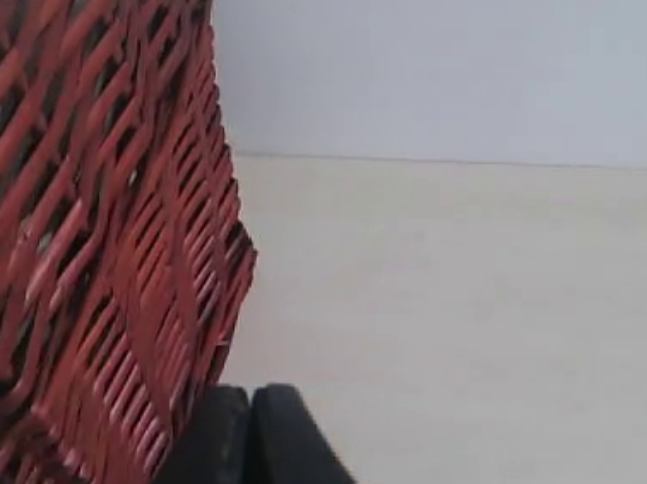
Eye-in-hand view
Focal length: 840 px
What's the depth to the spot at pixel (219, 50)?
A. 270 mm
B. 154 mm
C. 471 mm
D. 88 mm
C. 471 mm
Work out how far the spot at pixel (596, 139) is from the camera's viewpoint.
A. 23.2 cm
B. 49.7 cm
B. 49.7 cm
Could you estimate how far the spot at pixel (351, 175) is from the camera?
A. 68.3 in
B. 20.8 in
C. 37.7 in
B. 20.8 in
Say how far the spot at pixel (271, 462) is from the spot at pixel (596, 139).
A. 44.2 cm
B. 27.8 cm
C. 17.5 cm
A. 44.2 cm
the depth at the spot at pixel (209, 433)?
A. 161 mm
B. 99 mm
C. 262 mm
B. 99 mm
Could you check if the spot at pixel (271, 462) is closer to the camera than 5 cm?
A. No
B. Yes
A. No
